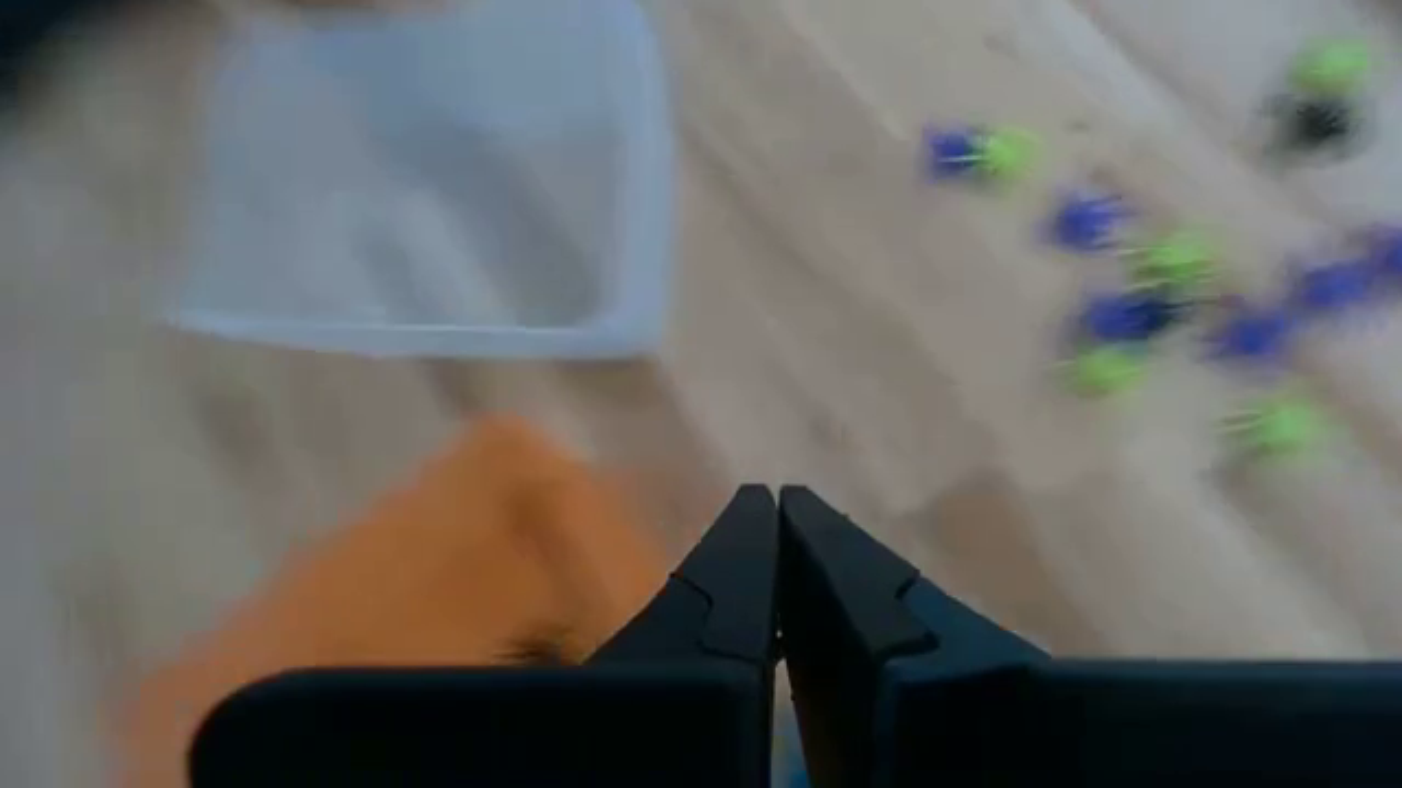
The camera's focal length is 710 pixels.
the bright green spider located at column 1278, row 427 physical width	21 mm.
